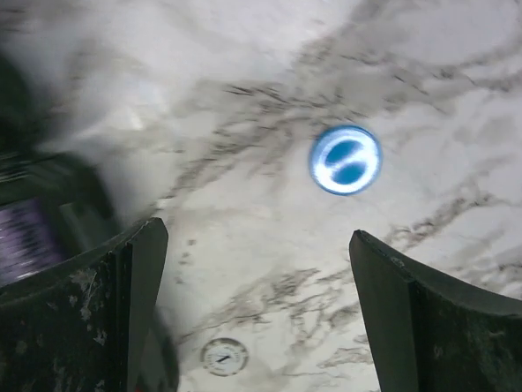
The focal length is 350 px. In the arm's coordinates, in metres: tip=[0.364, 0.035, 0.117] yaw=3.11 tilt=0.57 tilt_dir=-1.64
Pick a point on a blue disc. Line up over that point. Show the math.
Blue disc: pixel (346, 156)
Spot straight below the gripper: (257, 179)
Offset right in the image ~ 0.064 m
Offset up in the image ~ 0.015 m
Image right, in the arm's axes = (cos(yaw), sin(yaw)) = (cos(3.11), sin(3.11)) = (-1.000, 0.032)
Image up, in the arm's axes = (-sin(yaw), cos(yaw)) = (-0.032, -1.000)
Move = offset right * image right + offset up * image up = 0.064 * (-1.000, 0.032) + 0.015 * (-0.032, -1.000) = (-0.064, -0.013) m
Goal = tip + move = (0.364, 0.035) + (-0.064, -0.013) = (0.300, 0.022) m
Length of the move = sqrt((-0.064)**2 + (-0.013)**2) = 0.065 m
Lined up before the move (within 0.02 m)? 0.065 >= 0.02, so no
